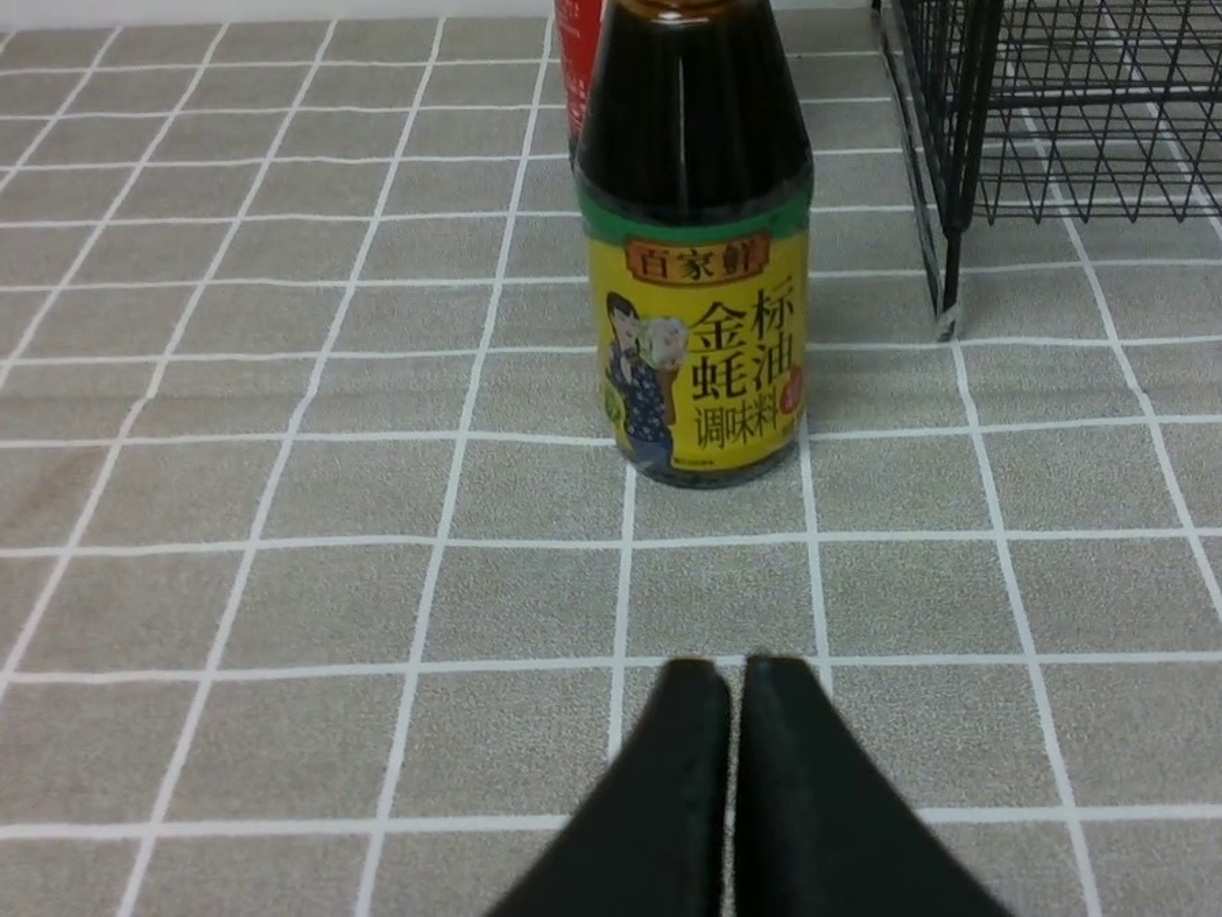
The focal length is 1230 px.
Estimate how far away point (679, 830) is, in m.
0.083
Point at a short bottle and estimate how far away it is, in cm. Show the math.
Position in the image: (694, 150)
Edge pixels: (581, 210), (809, 210)
Size in pixels = 809 - 581 = 228 px
Actual size ≈ 5.4 cm
Depth = focal length * actual size / size in pixels = 1230 * 5.4 / 228 = 29.1 cm
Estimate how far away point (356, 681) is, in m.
0.289
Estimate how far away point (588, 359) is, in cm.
37.7
